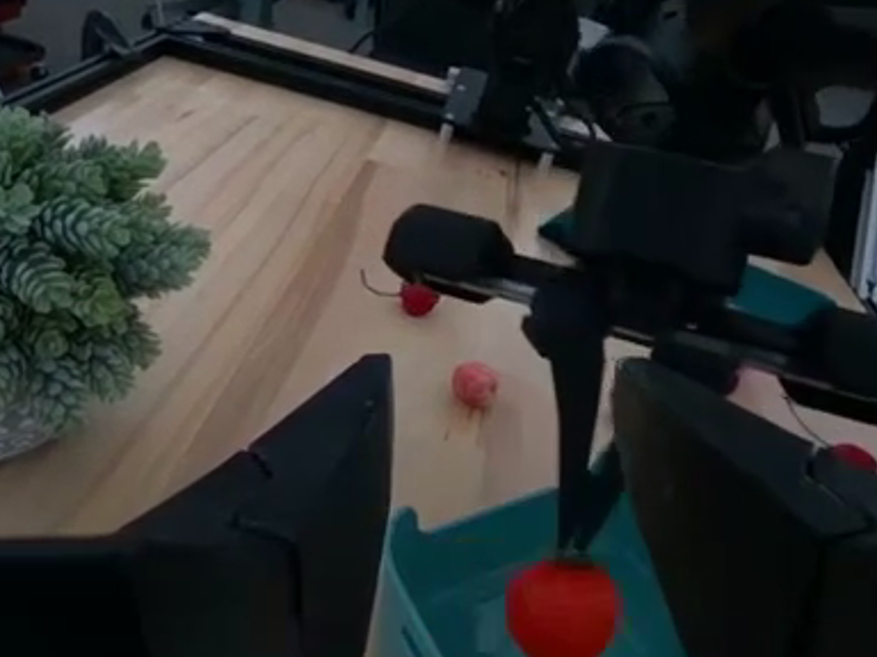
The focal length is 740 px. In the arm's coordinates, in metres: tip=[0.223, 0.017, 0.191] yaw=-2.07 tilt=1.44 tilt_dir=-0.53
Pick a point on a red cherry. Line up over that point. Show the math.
Red cherry: pixel (560, 601)
Spot straight below the gripper: below the image
Error right in the image: about 0.059 m
Error up in the image: about 0.065 m
Image right, in the arm's axes = (cos(yaw), sin(yaw)) = (cos(-2.07), sin(-2.07)) = (-0.479, -0.878)
Image up, in the arm's axes = (-sin(yaw), cos(yaw)) = (0.878, -0.479)
Move = error right * image right + error up * image up = 0.059 * (-0.479, -0.878) + 0.065 * (0.878, -0.479) = (0.029, -0.083) m
New position = tip + move = (0.223, 0.017) + (0.029, -0.083) = (0.252, -0.066) m
Length of the move = sqrt(0.029^2 + (-0.083)^2) = 0.088 m
Lined up before moving (within 0.02 m)? 0.088 >= 0.02, so no
